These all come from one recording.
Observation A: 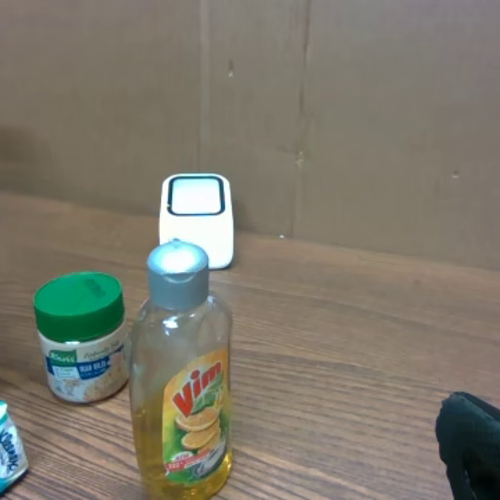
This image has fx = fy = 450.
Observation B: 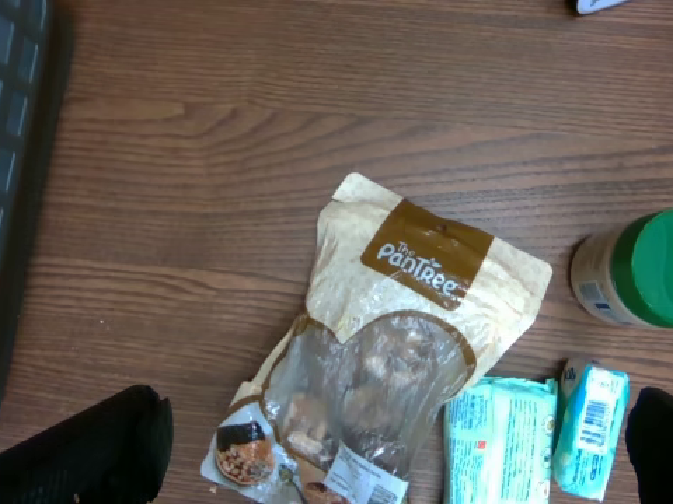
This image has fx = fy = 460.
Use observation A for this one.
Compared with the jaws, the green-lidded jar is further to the left in the image.
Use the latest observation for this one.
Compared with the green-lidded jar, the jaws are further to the left in the image.
